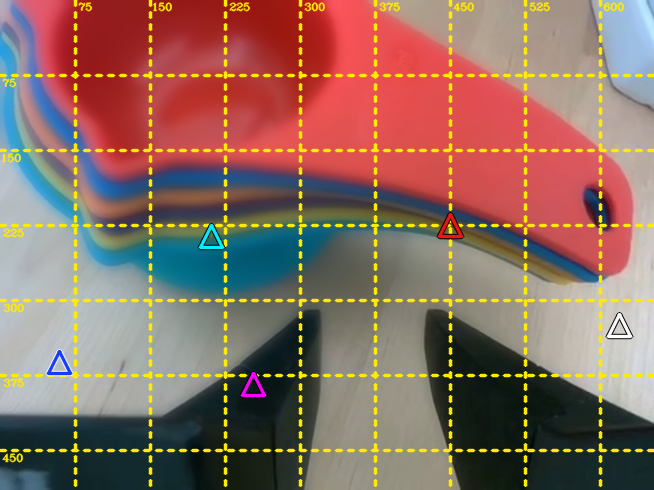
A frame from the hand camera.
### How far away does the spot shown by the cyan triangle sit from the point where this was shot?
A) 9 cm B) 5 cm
A) 9 cm

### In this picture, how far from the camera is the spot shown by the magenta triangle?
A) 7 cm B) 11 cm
A) 7 cm

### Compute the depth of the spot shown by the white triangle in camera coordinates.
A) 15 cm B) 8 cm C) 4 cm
A) 15 cm

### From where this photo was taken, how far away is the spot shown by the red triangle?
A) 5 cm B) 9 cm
B) 9 cm

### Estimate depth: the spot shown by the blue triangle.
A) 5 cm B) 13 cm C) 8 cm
B) 13 cm

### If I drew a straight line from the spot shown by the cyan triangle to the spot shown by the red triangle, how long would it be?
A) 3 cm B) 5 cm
B) 5 cm

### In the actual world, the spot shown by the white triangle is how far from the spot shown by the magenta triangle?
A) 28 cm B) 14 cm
B) 14 cm

